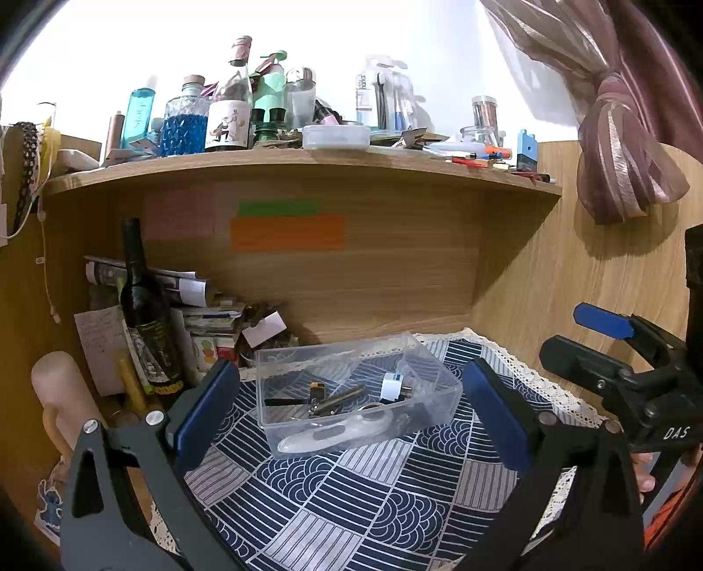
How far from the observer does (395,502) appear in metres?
0.22

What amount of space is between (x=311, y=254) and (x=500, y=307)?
39.9 cm

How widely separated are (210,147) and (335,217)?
0.887ft

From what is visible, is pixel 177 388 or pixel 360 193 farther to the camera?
pixel 360 193

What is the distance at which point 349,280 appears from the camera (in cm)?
51.9

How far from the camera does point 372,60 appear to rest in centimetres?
36.1

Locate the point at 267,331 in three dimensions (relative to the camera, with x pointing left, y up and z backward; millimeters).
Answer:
(139, -79, -429)

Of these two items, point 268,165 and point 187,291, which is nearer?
point 268,165

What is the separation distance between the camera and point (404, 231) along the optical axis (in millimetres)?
515

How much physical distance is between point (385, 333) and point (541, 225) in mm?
387

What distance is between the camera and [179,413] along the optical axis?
6.8 cm

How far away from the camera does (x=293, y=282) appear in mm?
493

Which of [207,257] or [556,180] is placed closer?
[556,180]

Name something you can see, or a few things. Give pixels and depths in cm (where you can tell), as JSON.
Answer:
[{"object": "white charger plug", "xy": [393, 387], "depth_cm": 37.6}, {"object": "clear plastic bin", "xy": [444, 397]}, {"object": "pale mug", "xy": [62, 403]}, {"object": "dark wine bottle", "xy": [147, 316], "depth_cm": 26.6}, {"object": "curtain", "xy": [624, 146]}, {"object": "shelf", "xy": [307, 159], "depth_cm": 23.8}]

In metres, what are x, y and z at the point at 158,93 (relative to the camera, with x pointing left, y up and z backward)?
(0.381, 0.377, -0.327)

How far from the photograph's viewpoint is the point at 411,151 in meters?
0.26

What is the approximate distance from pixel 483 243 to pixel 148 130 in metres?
0.69

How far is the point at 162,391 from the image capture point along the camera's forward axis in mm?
291
